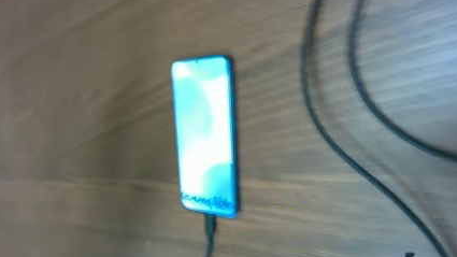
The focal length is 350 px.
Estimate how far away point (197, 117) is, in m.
0.355
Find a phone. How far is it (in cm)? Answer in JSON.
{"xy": [200, 74], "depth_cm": 34.3}
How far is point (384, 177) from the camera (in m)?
0.266
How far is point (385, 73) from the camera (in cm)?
25.3
